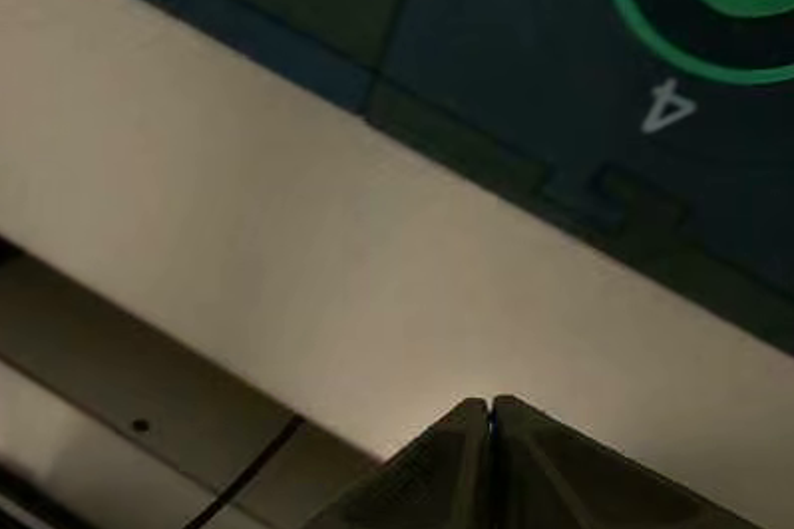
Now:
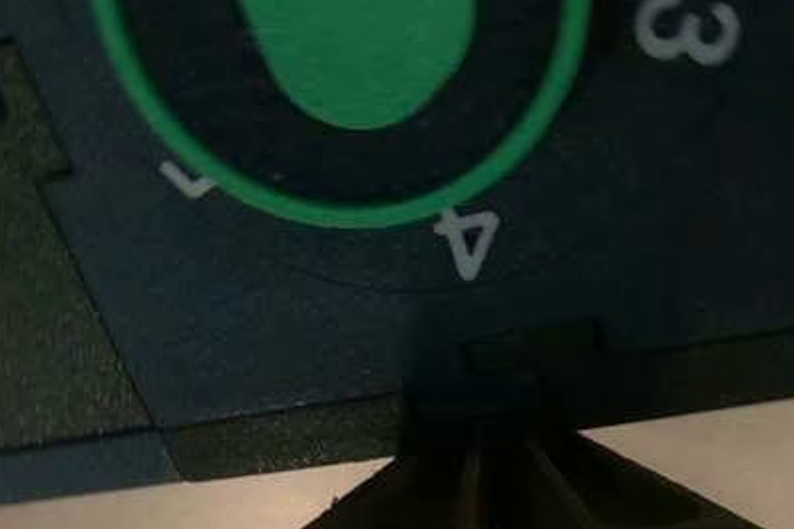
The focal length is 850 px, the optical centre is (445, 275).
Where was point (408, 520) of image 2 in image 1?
on the gripper
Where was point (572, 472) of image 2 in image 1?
on the gripper
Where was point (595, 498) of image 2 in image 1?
on the gripper
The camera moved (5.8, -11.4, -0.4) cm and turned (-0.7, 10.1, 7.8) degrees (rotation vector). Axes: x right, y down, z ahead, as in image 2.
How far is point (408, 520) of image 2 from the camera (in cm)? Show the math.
Match in image 1: it moves with the camera, so can't triangulate
Depth ≈ 9.1 cm
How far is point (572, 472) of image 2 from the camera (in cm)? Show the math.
Match in image 1: it moves with the camera, so can't triangulate
Depth ≈ 10.5 cm
